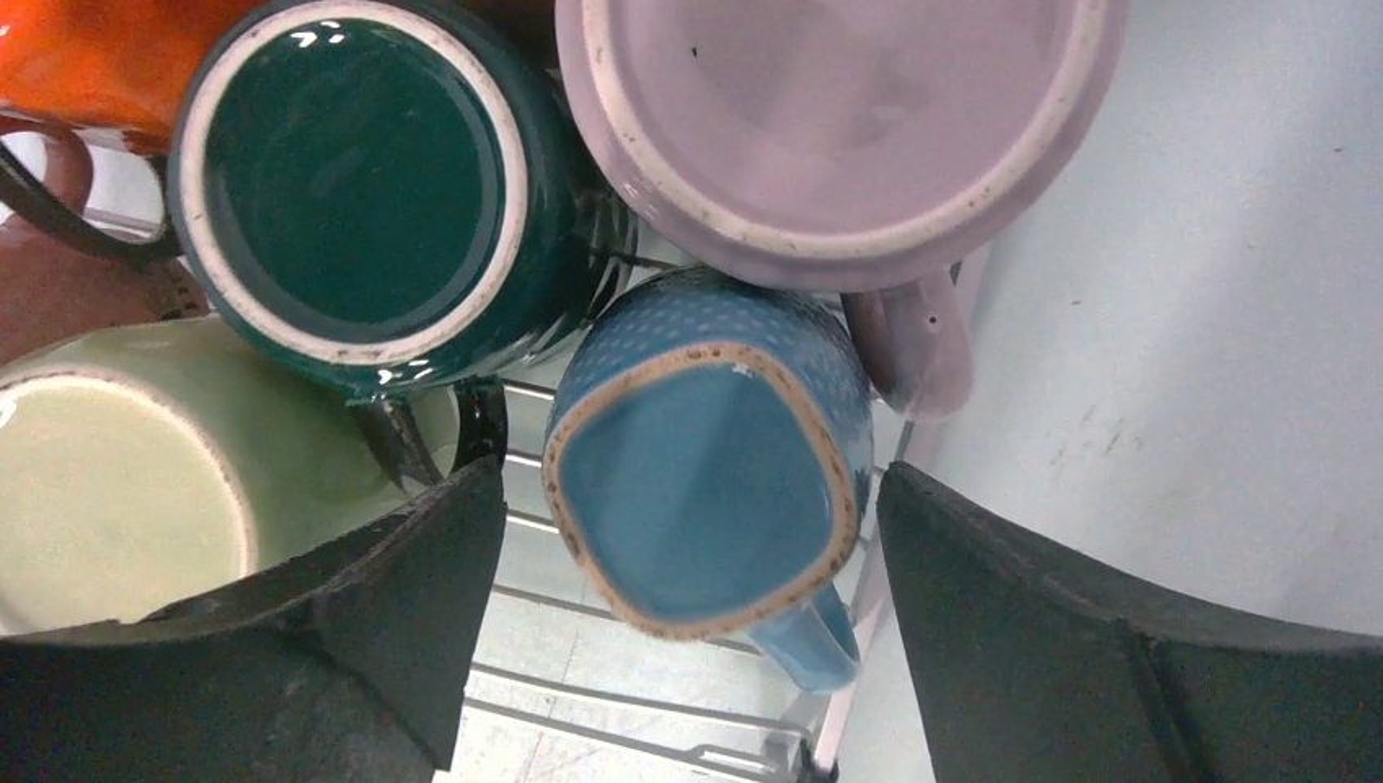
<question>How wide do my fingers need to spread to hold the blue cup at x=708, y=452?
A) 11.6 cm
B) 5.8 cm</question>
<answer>B</answer>
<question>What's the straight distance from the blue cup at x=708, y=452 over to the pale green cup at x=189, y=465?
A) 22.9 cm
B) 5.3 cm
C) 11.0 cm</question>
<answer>C</answer>
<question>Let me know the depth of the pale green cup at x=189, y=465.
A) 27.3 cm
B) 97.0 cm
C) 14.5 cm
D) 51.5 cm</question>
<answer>C</answer>
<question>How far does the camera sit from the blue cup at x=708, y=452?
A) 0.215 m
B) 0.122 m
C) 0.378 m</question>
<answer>B</answer>
